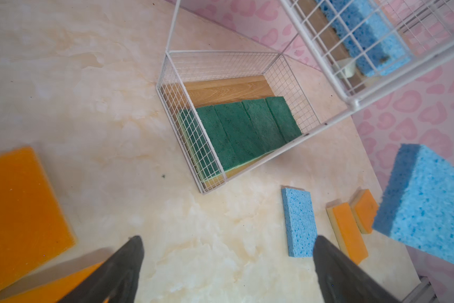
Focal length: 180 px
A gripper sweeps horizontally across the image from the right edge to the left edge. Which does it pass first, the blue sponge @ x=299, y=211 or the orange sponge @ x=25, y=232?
The blue sponge.
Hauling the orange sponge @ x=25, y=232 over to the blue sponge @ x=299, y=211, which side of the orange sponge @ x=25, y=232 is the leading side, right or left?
Right.
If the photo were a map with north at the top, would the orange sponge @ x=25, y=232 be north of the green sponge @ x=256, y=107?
No.
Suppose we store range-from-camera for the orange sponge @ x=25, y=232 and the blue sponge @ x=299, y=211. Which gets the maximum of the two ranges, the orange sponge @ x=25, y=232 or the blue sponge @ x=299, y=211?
The blue sponge.
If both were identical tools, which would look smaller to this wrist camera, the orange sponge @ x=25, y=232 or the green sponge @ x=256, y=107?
The green sponge.
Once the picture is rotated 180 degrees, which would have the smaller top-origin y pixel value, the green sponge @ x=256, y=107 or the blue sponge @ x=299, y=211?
The blue sponge.
